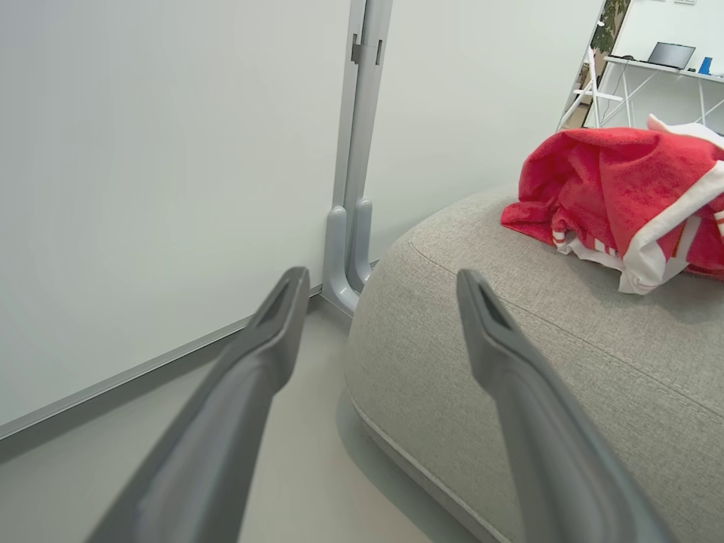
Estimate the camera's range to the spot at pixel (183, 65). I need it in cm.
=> 37.3 cm
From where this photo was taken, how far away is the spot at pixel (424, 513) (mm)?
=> 460 mm
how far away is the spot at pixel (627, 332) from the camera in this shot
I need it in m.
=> 0.269 m
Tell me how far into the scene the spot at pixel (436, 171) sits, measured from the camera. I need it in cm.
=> 83.0 cm
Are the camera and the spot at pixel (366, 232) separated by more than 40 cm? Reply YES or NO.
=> YES
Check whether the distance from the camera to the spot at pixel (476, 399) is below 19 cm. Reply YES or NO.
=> NO
